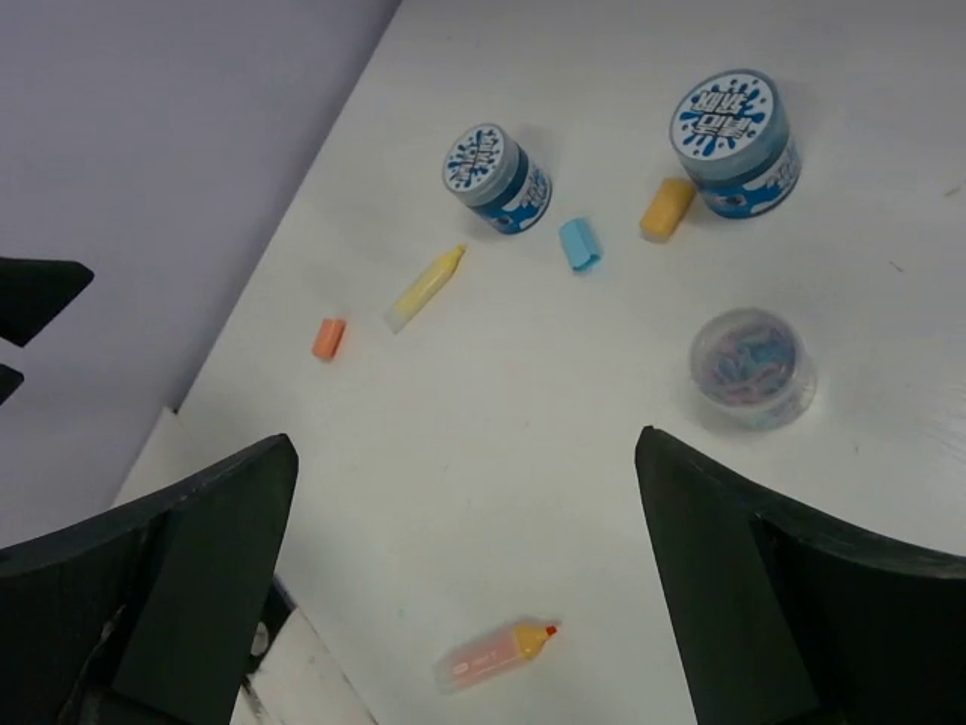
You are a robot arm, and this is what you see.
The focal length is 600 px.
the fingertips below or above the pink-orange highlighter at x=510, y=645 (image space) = Above
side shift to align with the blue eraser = 7.8cm right
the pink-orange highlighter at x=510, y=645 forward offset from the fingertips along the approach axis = 3.0cm
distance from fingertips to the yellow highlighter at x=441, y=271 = 40.7cm
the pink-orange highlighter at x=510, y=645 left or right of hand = Right
